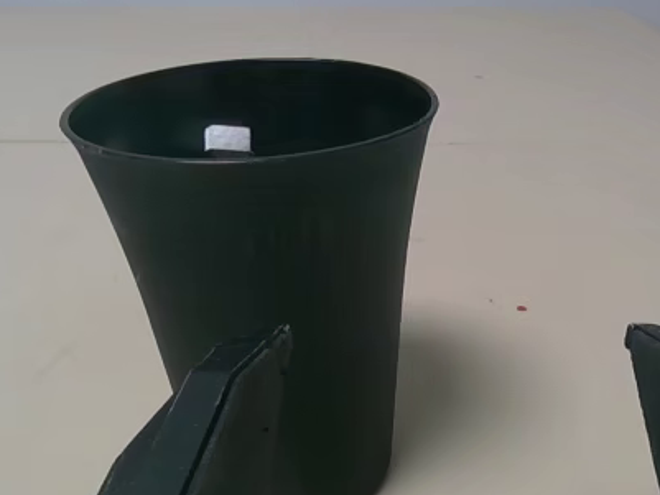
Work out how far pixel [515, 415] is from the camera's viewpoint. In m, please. 0.215
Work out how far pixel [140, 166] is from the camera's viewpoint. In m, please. 0.122
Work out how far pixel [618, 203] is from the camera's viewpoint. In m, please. 0.362
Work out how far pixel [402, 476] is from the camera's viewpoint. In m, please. 0.195
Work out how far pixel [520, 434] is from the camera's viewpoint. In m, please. 0.207
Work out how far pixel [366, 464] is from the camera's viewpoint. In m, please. 0.180
